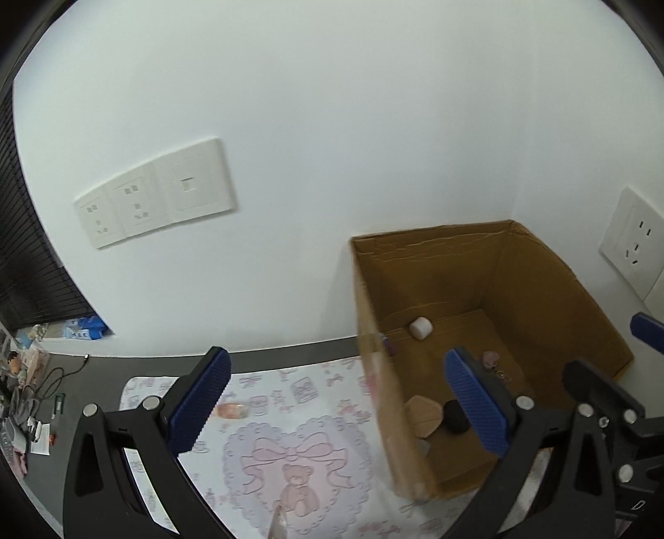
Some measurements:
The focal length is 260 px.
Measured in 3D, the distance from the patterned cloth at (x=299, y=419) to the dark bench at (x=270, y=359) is 12.9 centimetres.
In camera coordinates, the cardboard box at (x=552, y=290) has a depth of 26.3 centimetres.
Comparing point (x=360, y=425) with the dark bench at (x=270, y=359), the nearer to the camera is point (x=360, y=425).
